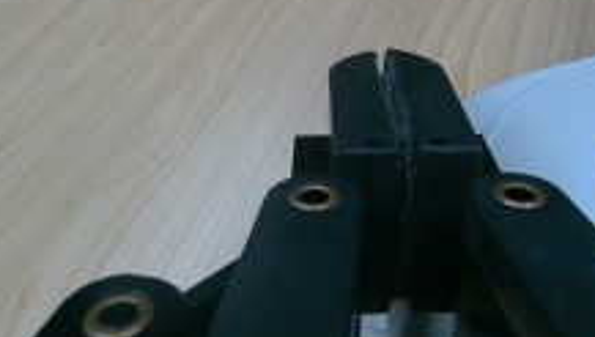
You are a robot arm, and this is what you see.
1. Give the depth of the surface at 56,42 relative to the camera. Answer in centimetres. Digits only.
32.4
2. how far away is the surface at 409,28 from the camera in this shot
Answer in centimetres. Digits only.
28.9
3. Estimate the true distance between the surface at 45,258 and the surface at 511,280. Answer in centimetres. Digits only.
22.5
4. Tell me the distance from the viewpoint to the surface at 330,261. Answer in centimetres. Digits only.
6.5
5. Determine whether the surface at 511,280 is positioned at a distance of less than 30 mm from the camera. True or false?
False.
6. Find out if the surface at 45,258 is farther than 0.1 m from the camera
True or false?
True.
